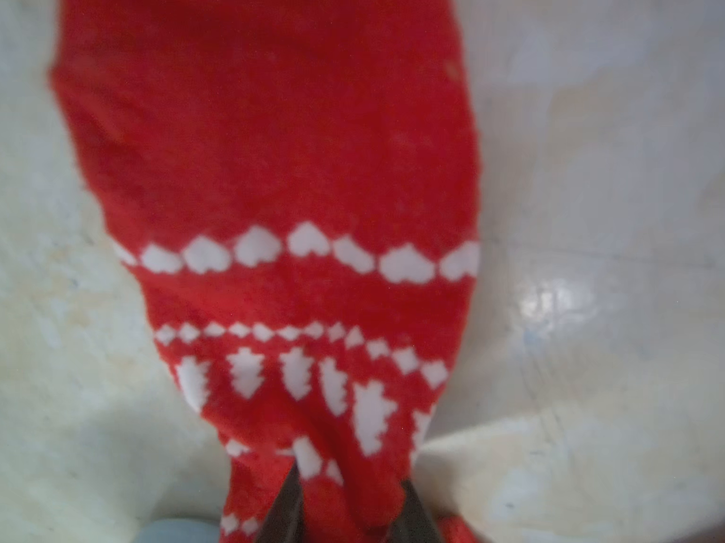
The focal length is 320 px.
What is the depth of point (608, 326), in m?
0.066
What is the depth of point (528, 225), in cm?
6.2
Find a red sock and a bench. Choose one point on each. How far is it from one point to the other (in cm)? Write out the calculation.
Red sock: pixel (274, 148), depth ~ 6.4 cm
Bench: pixel (639, 172), depth ~ 5.4 cm
Gap across the image ~ 6.5 cm
Depth gap = 6.4 - 5.4 = 1.0 cm
Straight-line distance = sqrt(gap across the image**2 + depth gap**2) = sqrt(6.5**2 + 1.0**2) = 6.6 cm
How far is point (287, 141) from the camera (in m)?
0.063
